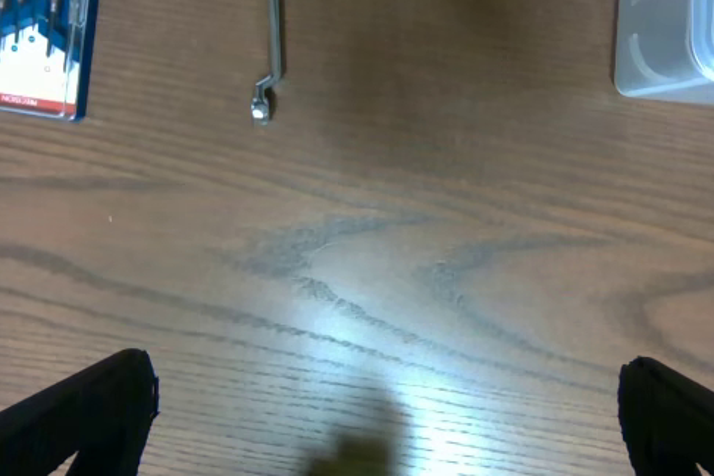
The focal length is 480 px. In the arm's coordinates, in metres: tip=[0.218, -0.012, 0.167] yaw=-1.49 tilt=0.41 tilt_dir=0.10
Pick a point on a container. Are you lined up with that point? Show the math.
Container: at (689, 35)
Spot straight below the gripper: (388, 256)
Gap right in the picture: about 0.108 m
Gap up in the picture: about 0.096 m
Picture right, in the arm's axes = (cos(yaw), sin(yaw)) = (cos(-1.49), sin(-1.49)) = (0.081, -0.997)
Picture up, in the arm's axes = (-sin(yaw), cos(yaw)) = (0.997, 0.081)
Move = gap right * picture right + gap up * picture up = 0.108 * (0.081, -0.997) + 0.096 * (0.997, 0.081) = (0.104, -0.100) m
New position = tip + move = (0.218, -0.012) + (0.104, -0.100) = (0.322, -0.112) m
Length of the move = sqrt(0.104^2 + (-0.100)^2) = 0.144 m
Lined up (within 0.02 m)? 0.144 >= 0.02, so no
